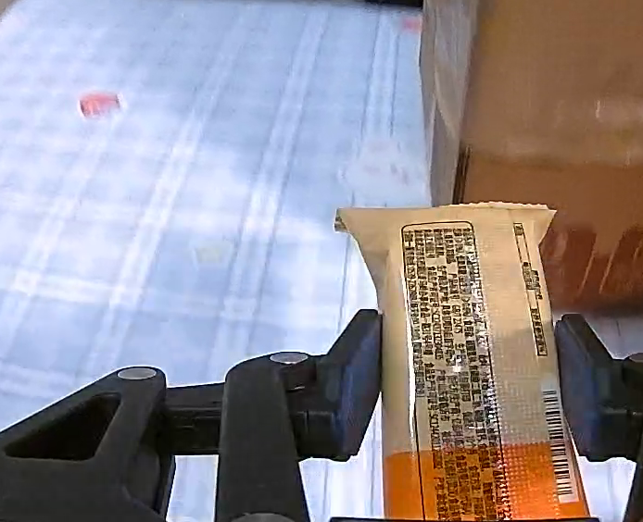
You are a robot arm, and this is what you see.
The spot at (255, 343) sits 272mm from the camera.
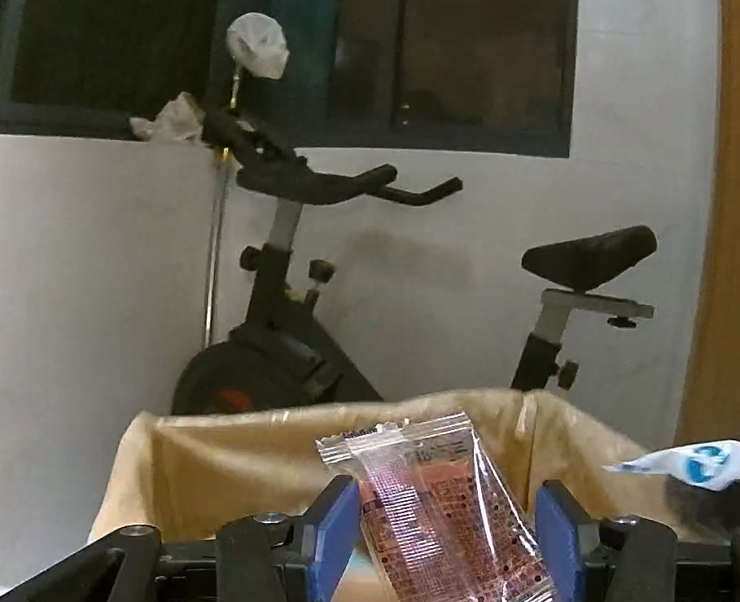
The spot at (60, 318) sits 1121mm from the camera.
